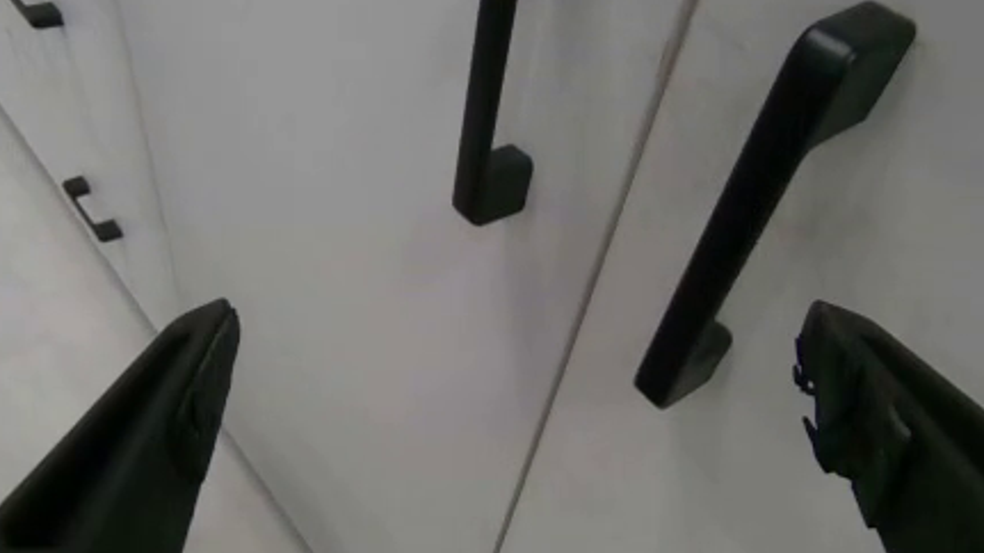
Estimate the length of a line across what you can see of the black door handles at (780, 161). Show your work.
True size ≈ 8.7 cm
Edge pixels: (641, 391), (876, 4)
Size in pixels = √((876 − 641)² + (391 − 4)²) = 453 px
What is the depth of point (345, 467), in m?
0.48
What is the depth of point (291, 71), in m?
0.32
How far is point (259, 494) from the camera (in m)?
0.78
